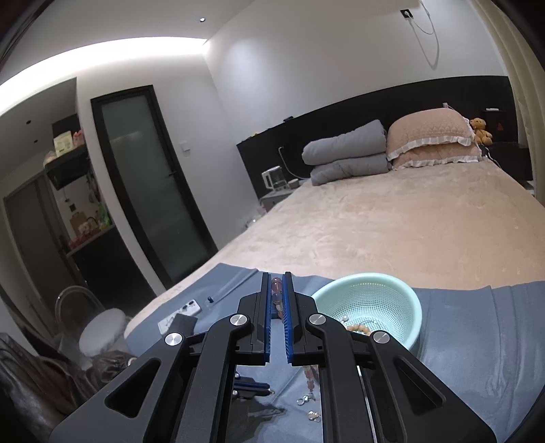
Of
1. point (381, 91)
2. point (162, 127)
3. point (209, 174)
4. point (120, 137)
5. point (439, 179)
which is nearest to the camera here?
point (439, 179)

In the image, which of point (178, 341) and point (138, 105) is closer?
point (178, 341)

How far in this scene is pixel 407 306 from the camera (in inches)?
10.42

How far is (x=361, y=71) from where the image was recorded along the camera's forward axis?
1.230 meters

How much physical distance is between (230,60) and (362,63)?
4.898ft

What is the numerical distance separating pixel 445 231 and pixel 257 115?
2.056 m

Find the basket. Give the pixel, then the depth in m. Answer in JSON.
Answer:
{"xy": [414, 307], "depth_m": 0.252}

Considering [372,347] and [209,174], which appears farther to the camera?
[209,174]

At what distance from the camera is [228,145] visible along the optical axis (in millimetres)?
2206

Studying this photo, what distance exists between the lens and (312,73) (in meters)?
1.477

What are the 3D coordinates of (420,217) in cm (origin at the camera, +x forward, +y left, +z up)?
(57.8, -50.5, 3.0)

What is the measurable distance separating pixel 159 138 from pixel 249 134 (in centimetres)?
97.9

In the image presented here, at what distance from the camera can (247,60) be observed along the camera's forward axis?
5.679ft

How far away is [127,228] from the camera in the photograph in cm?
146.0

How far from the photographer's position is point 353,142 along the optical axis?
4.015 feet

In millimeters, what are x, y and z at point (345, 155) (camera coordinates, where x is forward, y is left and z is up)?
(1287, -503, 472)

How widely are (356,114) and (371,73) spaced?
15.71 inches

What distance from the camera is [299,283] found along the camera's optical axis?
0.548 metres
